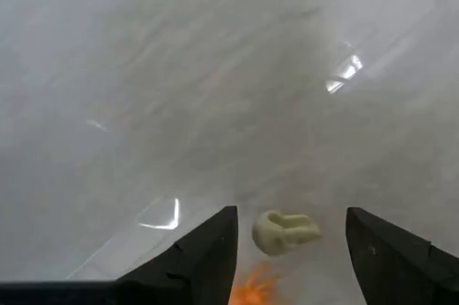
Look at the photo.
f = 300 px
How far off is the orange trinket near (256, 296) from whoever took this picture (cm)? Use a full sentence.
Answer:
The orange trinket near (256, 296) has a depth from the camera of 13.0 centimeters.
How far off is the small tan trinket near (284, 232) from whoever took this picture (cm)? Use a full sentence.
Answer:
The small tan trinket near (284, 232) has a depth from the camera of 11.4 centimeters.
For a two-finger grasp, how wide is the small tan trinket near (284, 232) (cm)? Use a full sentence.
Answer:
A grasp on the small tan trinket near (284, 232) requires a jaw opening of about 1.7 centimeters.
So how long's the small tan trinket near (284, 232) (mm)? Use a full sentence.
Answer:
The object referred to as the small tan trinket near (284, 232) is roughly 24 millimeters long.
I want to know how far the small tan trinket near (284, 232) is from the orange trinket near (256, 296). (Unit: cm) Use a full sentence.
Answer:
Between the small tan trinket near (284, 232) and the orange trinket near (256, 296), the distance is 3.7 centimeters.
